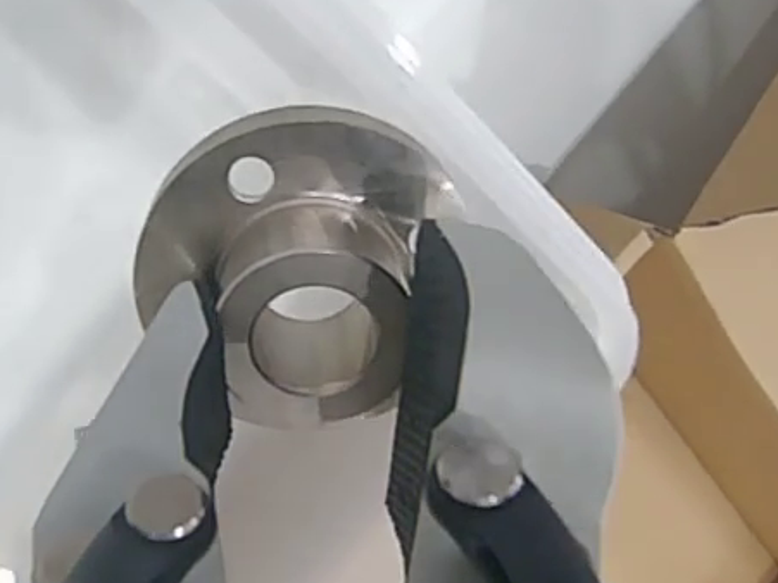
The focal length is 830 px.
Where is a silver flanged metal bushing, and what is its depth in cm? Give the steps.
Position in the image: (297, 213)
Opposite edges: (240, 415), (327, 109)
Apparent span = √((327 - 240)² + (415 - 109)²) = 318 px
Physical span ≈ 4.8 cm
Distance from the camera = focal length × physical span / apparent span = 830 × 4.8 / 318 = 12.5 cm
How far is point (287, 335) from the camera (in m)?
0.126
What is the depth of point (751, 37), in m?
0.287
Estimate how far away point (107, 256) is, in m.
0.218
